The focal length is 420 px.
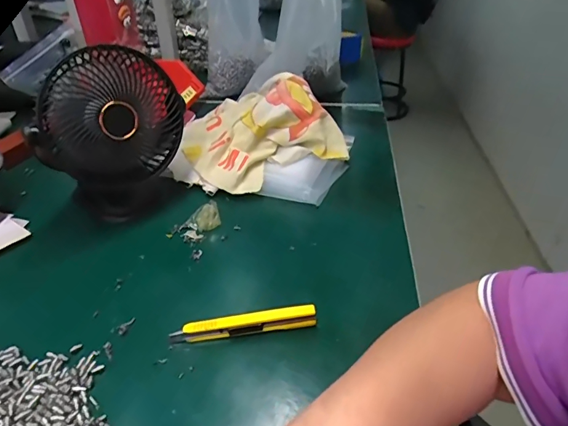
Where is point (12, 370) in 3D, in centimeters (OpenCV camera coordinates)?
(-22.0, 12.7, 33.8)

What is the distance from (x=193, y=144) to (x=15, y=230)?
0.238m

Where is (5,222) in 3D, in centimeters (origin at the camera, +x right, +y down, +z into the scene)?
(-33.0, 1.1, 49.5)

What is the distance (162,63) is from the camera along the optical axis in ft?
2.404

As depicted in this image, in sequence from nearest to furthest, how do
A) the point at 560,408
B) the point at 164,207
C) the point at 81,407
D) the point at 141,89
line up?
the point at 560,408 < the point at 81,407 < the point at 141,89 < the point at 164,207

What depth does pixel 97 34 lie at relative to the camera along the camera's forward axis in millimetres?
557

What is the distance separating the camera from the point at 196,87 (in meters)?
0.739

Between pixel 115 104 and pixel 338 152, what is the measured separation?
28.4cm

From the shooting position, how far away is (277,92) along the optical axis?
0.558 metres

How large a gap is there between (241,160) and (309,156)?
94 mm

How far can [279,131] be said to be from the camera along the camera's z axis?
55.2 cm

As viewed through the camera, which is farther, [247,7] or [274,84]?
[247,7]

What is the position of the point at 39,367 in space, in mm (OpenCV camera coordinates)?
(-200, 126, 342)

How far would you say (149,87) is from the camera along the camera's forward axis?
1.519 feet

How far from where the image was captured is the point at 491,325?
291mm

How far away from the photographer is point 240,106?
1.931ft

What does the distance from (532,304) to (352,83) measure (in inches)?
33.05

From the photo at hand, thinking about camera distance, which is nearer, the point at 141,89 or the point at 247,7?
the point at 141,89

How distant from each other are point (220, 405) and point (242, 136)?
1.106 feet

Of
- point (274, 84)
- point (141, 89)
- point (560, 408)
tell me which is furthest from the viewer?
point (274, 84)

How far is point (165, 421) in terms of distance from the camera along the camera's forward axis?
30.6 centimetres

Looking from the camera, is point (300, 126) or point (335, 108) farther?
point (335, 108)

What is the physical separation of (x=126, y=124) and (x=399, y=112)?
2.493 metres
